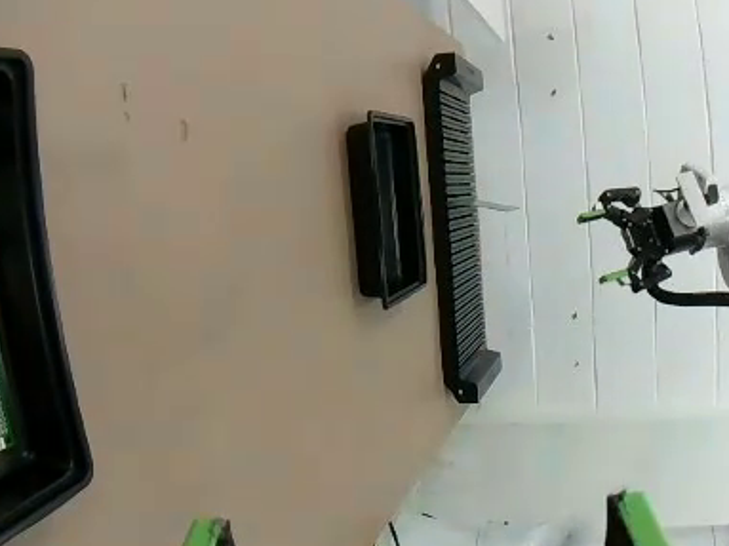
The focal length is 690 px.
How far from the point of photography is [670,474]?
1.95 metres

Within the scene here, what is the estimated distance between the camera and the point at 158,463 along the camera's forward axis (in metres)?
0.37

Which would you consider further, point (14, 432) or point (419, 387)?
point (419, 387)

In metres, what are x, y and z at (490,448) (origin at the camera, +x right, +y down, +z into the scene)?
(0.404, 0.570, 2.167)

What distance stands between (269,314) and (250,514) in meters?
0.14

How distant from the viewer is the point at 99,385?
0.33 m

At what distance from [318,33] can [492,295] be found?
1604mm

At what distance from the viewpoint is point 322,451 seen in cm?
56.9

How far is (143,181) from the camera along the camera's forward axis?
373 mm

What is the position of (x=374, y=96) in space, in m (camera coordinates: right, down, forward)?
(0.008, -0.188, 0.718)

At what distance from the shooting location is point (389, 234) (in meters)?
0.73

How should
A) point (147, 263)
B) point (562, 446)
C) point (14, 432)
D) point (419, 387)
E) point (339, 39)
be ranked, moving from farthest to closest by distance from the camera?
point (562, 446)
point (419, 387)
point (339, 39)
point (147, 263)
point (14, 432)

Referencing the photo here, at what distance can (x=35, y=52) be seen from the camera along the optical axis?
29.3cm

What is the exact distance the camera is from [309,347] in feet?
1.83

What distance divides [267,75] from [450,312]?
491 mm

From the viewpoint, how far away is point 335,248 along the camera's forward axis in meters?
0.61

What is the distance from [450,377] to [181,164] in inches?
23.54

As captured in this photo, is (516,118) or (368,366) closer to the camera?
(368,366)

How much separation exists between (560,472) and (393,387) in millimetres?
1561

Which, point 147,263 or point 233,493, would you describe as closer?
point 147,263

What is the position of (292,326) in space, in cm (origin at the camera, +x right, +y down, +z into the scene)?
(-5.7, 4.1, 53.3)

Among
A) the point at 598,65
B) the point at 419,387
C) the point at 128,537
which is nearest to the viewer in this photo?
the point at 128,537

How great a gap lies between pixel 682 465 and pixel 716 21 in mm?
1370
